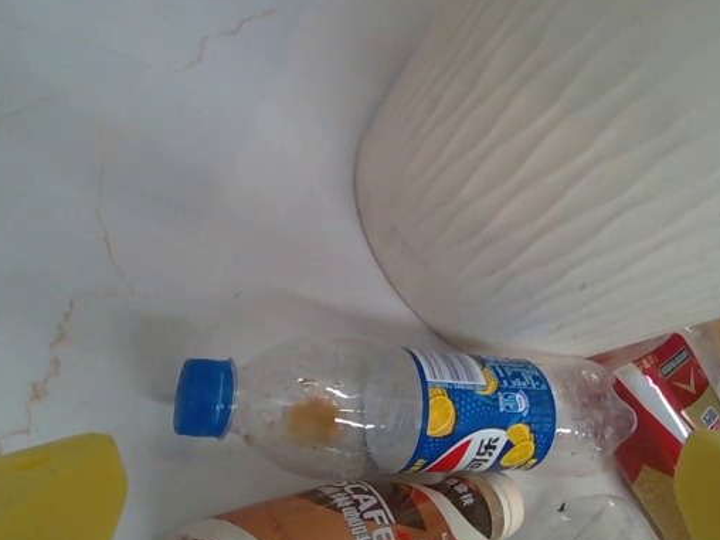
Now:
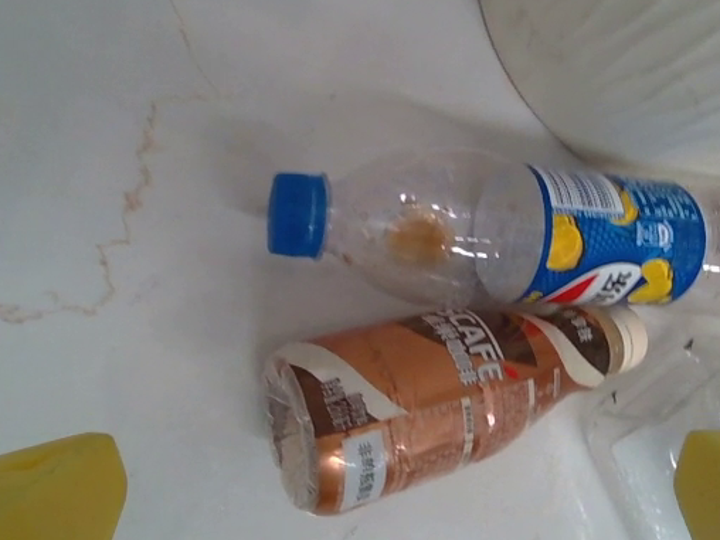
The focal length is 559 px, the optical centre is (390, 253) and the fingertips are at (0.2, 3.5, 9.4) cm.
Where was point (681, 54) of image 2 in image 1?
[512, 259]
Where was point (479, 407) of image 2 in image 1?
out of view
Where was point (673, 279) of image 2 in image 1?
[535, 442]
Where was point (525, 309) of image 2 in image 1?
[412, 479]
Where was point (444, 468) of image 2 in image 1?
out of view
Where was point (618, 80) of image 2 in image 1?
[471, 279]
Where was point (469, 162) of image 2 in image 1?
[356, 346]
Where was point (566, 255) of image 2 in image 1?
[442, 423]
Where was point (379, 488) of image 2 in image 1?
out of view
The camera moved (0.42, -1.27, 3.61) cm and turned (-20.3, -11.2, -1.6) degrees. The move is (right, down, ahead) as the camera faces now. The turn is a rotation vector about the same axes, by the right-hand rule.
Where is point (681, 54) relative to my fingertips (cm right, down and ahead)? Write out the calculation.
Same point in image 1: (512, 259)
Lens distortion: small, but there's too little parallax to triangulate reliably
Depth by eye ≈ 20.1 cm
Right of the camera = (x − centre x) × depth ÷ focal length = (681 − 390) × 20.1 ÷ 559 = 10.5 cm
Down from the camera = (y − centre y) × depth ÷ focal length = (54 − 253) × 20.1 ÷ 559 = -7.2 cm
From the fingertips = (right, down, depth) − fingertips = (10.5, -7.2, 20.1) − (0.2, 3.5, 9.4) = (10.3, -10.7, 10.7) cm
Would the fingertips close on that exact spot? no
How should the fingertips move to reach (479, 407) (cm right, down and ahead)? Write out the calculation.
Same point in image 1: out of view, so can't triangulate
Depth by eye ≈ 18.7 cm
Right of the camera = (x − centre x) × depth ÷ focal length = (479 − 390) × 18.7 ÷ 559 = 3.0 cm
Down from the camera = (y − centre y) × depth ÷ focal length = (407 − 253) × 18.7 ÷ 559 = 5.2 cm
From the fingertips = (right, down, depth) − fingertips = (3.0, 5.2, 18.7) − (0.2, 3.5, 9.4) = (2.8, 1.7, 9.3) cm
Would the fingertips close on that exact spot? no
